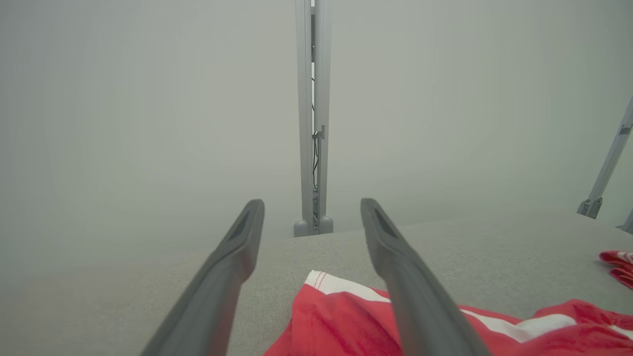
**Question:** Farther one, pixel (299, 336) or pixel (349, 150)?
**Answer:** Pixel (349, 150), by depth.

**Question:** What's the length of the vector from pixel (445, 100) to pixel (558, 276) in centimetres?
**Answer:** About 48.0 centimetres apart.

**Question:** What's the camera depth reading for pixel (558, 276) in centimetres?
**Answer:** That's 29.8 centimetres.

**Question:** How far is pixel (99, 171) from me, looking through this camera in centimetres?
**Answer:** The depth is 53.6 centimetres.

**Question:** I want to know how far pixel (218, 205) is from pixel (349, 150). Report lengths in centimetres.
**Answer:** Roughly 37.0 centimetres.

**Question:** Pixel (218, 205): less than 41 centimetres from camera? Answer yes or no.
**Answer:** No.

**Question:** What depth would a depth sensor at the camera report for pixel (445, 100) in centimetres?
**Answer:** Close to 62.9 centimetres.

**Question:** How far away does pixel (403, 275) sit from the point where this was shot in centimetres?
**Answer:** Depth: 7.0 centimetres.

